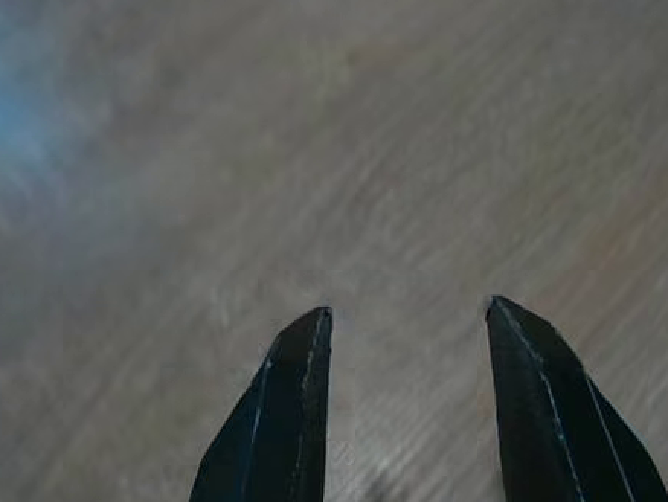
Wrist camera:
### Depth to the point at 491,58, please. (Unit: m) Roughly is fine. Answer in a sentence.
Measured from the camera, the point at 491,58 is 0.25 meters away.

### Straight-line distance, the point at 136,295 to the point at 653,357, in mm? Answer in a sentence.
As the crow flies, the point at 136,295 to the point at 653,357 is 164 millimeters.

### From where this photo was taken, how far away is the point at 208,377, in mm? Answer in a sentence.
The distance from the camera to the point at 208,377 is 192 millimeters.

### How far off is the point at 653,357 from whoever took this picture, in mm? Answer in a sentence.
The camera sees the point at 653,357 at a depth of 178 millimeters.

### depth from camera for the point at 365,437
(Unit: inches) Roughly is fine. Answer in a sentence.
Measured from the camera, the point at 365,437 is 7 inches away.

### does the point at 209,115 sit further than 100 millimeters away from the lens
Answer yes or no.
yes

